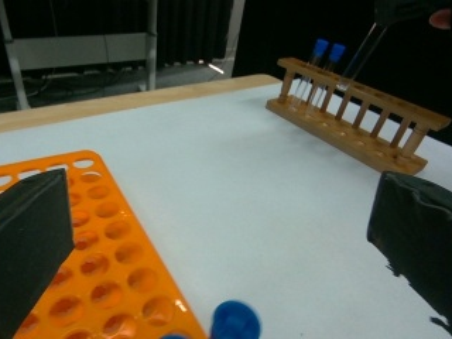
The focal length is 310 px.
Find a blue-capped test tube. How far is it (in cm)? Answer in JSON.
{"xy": [321, 47], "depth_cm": 44.0}
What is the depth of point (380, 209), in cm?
8.2
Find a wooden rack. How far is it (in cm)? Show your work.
Pixel: (380, 153)
Endpoints: (341, 150), (366, 87)
Size in the image = √((366 - 341)² + (150 - 87)²) = 68 px
Actual size ≈ 9.0 cm
Depth = focal length · actual size / size in the image = 310 · 9.0 / 68 = 41.0 cm
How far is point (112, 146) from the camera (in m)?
0.390
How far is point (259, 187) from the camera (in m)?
0.354
